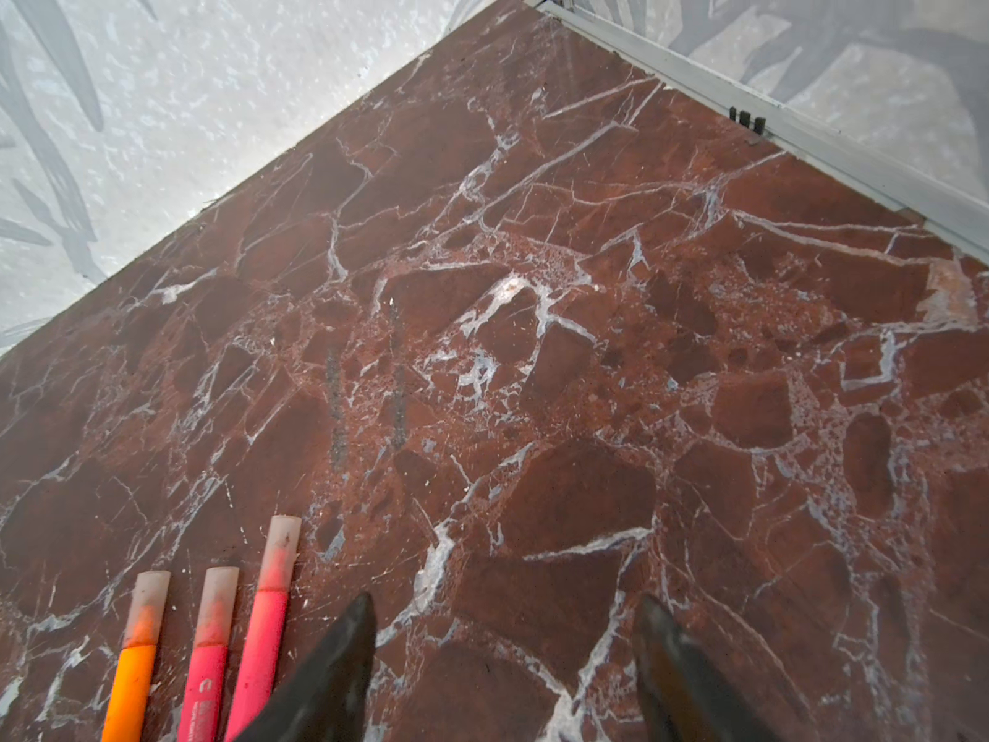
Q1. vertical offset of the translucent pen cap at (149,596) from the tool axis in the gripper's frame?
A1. 12.6 cm down

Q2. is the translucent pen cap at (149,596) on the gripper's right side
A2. No

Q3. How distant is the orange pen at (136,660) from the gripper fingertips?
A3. Approximately 24.9 cm

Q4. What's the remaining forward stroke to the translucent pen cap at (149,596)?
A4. Approximately 10.0 cm

